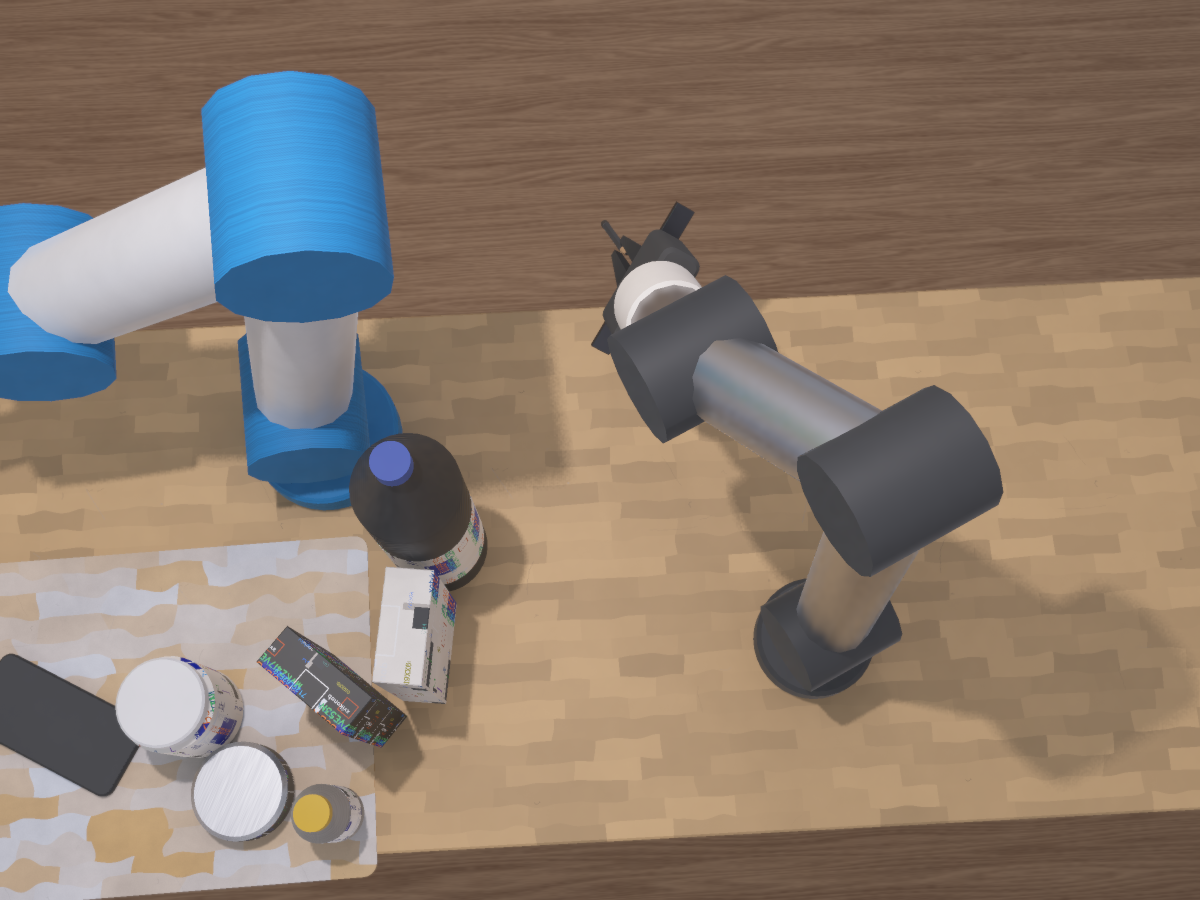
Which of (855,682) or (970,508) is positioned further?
(855,682)

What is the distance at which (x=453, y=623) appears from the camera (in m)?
1.236

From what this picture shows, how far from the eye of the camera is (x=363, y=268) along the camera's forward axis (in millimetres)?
791

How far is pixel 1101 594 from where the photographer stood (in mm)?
1249

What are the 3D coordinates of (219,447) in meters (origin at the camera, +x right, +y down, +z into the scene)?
(-0.367, -0.002, 1.292)

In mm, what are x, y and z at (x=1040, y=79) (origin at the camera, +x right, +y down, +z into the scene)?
(760, -640, 2309)

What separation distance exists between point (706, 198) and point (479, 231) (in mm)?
385

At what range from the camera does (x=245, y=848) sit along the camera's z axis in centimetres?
119.1

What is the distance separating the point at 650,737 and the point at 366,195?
61.9 centimetres

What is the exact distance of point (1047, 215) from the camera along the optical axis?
224.0 centimetres

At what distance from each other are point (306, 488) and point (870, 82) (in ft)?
4.788

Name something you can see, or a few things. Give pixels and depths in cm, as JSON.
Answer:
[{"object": "bottle", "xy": [327, 813], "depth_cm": 109.2}, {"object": "can", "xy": [242, 791], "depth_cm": 117.0}]

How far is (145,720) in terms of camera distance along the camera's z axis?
1.106 metres

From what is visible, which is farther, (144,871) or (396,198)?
(396,198)

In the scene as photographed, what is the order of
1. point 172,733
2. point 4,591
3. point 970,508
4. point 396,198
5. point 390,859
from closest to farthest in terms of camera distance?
point 970,508 < point 172,733 < point 4,591 < point 390,859 < point 396,198

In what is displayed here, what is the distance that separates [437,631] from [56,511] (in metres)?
0.418

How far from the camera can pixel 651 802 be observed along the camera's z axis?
1201 mm

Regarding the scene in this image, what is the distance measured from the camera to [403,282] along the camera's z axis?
221.3 centimetres
